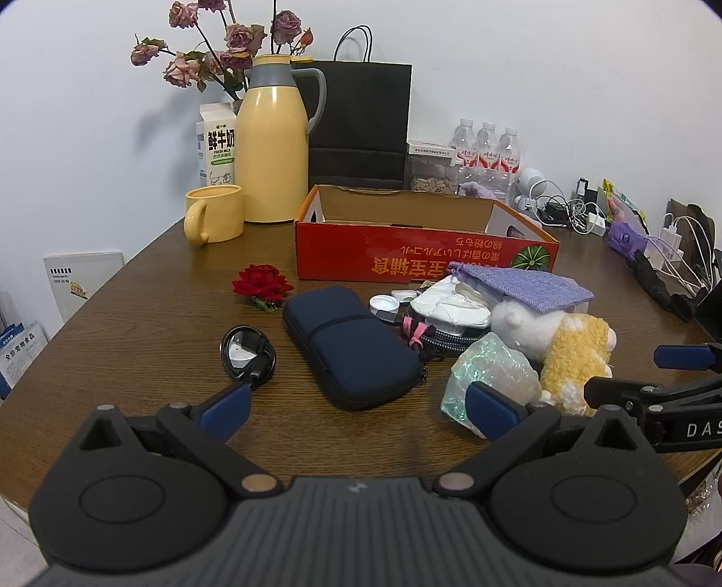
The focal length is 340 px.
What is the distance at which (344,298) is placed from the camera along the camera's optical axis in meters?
0.311

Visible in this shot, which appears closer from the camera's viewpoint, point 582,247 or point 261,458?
point 261,458

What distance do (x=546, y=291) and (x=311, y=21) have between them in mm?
803

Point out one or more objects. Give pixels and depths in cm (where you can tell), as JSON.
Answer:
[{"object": "dark blue zip case", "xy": [352, 346], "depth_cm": 24.8}, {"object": "coiled black cable", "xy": [247, 351]}, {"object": "open red cardboard box", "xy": [406, 252], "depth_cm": 38.3}, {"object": "red fabric rose", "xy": [260, 281], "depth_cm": 33.2}]

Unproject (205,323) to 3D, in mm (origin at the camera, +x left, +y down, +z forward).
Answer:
(154, 21, 314)

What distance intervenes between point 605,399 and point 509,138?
2.651 feet

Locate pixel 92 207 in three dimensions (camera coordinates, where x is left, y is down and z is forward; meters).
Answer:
(0.839, -0.295, 0.785)

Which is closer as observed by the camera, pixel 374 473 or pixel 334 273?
pixel 374 473

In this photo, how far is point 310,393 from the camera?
0.805 ft

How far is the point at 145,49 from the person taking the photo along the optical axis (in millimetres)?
451

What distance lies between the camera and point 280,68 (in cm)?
47.9

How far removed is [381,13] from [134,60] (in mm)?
589

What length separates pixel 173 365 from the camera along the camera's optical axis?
0.257m

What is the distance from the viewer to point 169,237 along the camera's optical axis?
52.5 centimetres

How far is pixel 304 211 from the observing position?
0.406 metres

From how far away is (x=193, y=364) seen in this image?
0.856ft

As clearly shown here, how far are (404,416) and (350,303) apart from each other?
0.375 ft

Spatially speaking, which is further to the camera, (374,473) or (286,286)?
(286,286)
